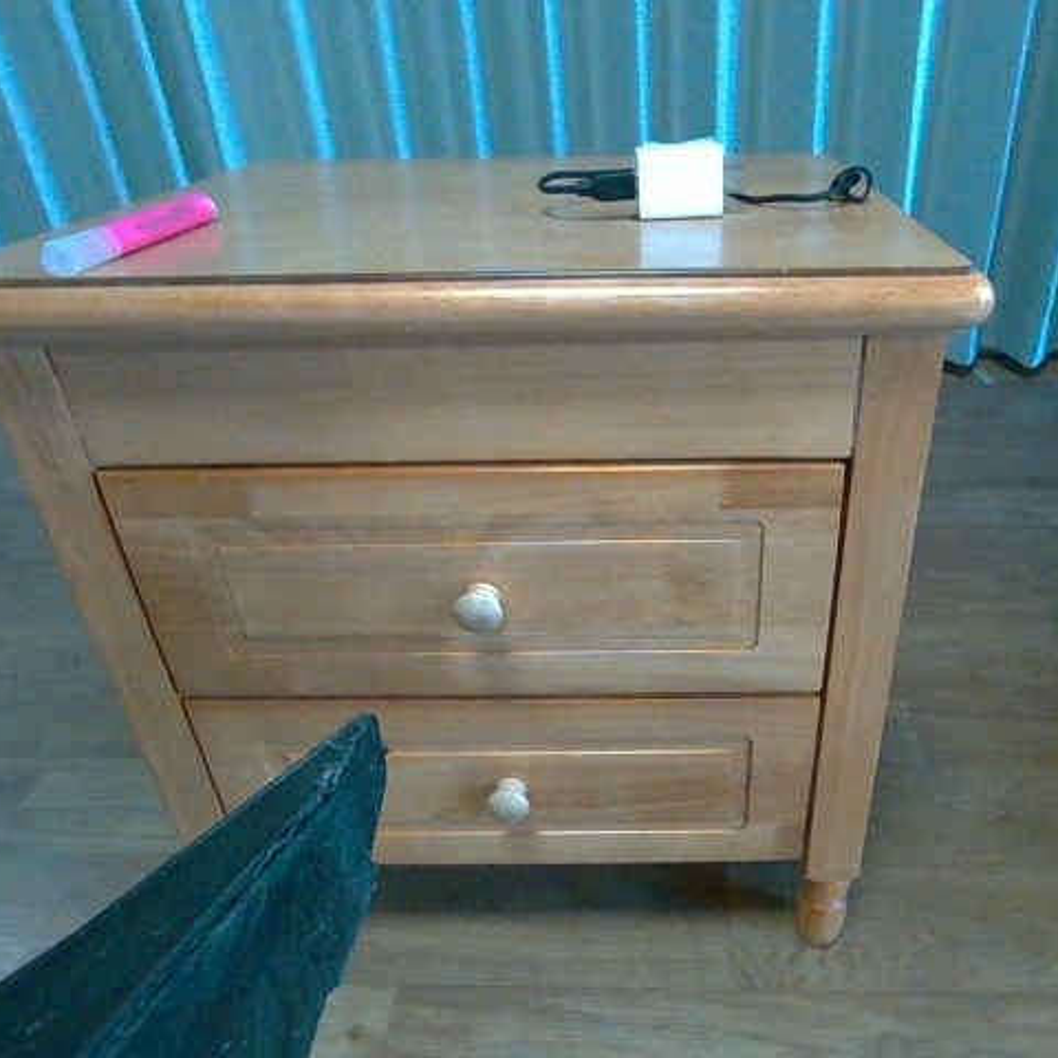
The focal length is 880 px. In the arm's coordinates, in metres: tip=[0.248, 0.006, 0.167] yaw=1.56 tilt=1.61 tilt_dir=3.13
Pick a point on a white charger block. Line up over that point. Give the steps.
White charger block: at (679, 177)
Where the gripper would land: below the image
Error right in the image ~ 0.003 m
Error up in the image ~ 0.429 m
Image right, in the arm's axes = (cos(yaw), sin(yaw)) = (cos(1.56), sin(1.56)) = (0.011, 1.000)
Image up, in the arm's axes = (-sin(yaw), cos(yaw)) = (-1.000, 0.011)
Move = error right * image right + error up * image up = 0.003 * (0.011, 1.000) + 0.429 * (-1.000, 0.011) = (-0.429, 0.008) m
Goal = tip + move = (0.248, 0.006) + (-0.429, 0.008) = (-0.181, 0.014) m
Length of the move = sqrt((-0.429)**2 + 0.008**2) = 0.429 m
Lined up to begin with (within 0.02 m)? 0.429 >= 0.02, so no
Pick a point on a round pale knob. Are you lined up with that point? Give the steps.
Round pale knob: at (479, 609)
Where the gripper would land: below the image
Error right in the image ~ -0.104 m
Error up in the image ~ 0.298 m
Image right, in the arm's axes = (cos(yaw), sin(yaw)) = (cos(1.56), sin(1.56)) = (0.011, 1.000)
Image up, in the arm's axes = (-sin(yaw), cos(yaw)) = (-1.000, 0.011)
Move = error right * image right + error up * image up = -0.104 * (0.011, 1.000) + 0.298 * (-1.000, 0.011) = (-0.299, -0.101) m
Goal = tip + move = (0.248, 0.006) + (-0.299, -0.101) = (-0.051, -0.095) m
Length of the move = sqrt((-0.299)**2 + (-0.101)**2) = 0.316 m
Lined up (within 0.02 m)? 0.316 >= 0.02, so no
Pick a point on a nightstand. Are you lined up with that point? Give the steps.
Nightstand: at (895, 552)
Where the gripper would land: below the image
Error right in the image ~ 0.110 m
Error up in the image ~ 0.320 m
Image right, in the arm's axes = (cos(yaw), sin(yaw)) = (cos(1.56), sin(1.56)) = (0.011, 1.000)
Image up, in the arm's axes = (-sin(yaw), cos(yaw)) = (-1.000, 0.011)
Move = error right * image right + error up * image up = 0.110 * (0.011, 1.000) + 0.320 * (-1.000, 0.011) = (-0.319, 0.114) m
Goal = tip + move = (0.248, 0.006) + (-0.319, 0.114) = (-0.071, 0.120) m
Length of the move = sqrt((-0.319)**2 + 0.114**2) = 0.339 m
Lined up (within 0.02 m)? 0.339 >= 0.02, so no
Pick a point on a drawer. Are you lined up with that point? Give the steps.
Drawer: at (366, 585)
Where the gripper would land: below the image
Error right in the image ~ -0.167 m
Error up in the image ~ 0.319 m
Image right, in the arm's axes = (cos(yaw), sin(yaw)) = (cos(1.56), sin(1.56)) = (0.011, 1.000)
Image up, in the arm's axes = (-sin(yaw), cos(yaw)) = (-1.000, 0.011)
Move = error right * image right + error up * image up = -0.167 * (0.011, 1.000) + 0.319 * (-1.000, 0.011) = (-0.321, -0.163) m
Goal = tip + move = (0.248, 0.006) + (-0.321, -0.163) = (-0.073, -0.157) m
Length of the move = sqrt((-0.321)**2 + (-0.163)**2) = 0.360 m
Lined up (within 0.02 m)? 0.360 >= 0.02, so no
